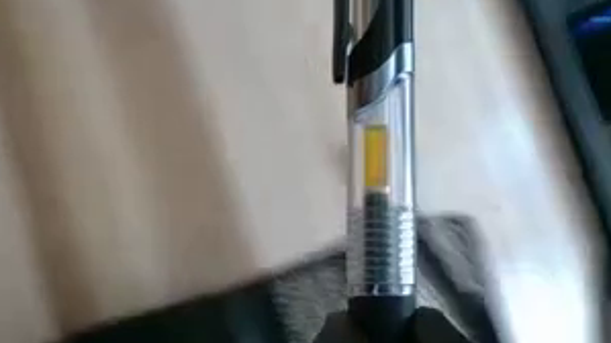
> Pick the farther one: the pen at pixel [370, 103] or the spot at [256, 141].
spot at [256, 141]
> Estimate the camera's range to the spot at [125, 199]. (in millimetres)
241
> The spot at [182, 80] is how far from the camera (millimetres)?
279
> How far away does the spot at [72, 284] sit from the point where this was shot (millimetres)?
217
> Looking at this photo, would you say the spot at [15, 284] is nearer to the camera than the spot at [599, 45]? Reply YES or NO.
YES
